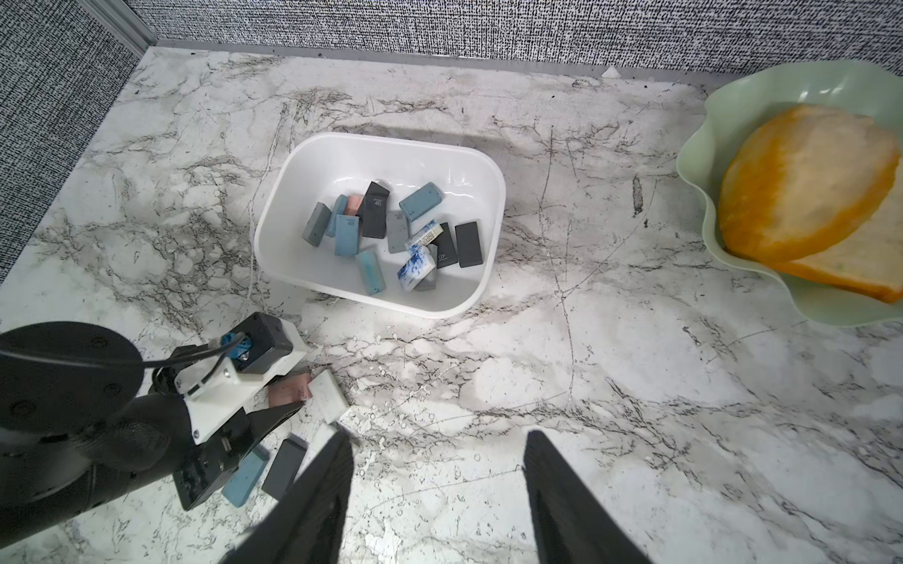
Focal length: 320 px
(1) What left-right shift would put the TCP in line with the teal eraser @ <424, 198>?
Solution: left: 21 mm
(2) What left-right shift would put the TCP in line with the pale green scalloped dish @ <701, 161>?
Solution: right: 244 mm
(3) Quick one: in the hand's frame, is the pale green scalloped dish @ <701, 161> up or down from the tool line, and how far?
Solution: up: 43 mm
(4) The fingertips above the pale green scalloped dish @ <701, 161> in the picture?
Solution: no
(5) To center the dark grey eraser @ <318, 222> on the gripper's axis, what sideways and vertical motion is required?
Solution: left: 147 mm, down: 29 mm
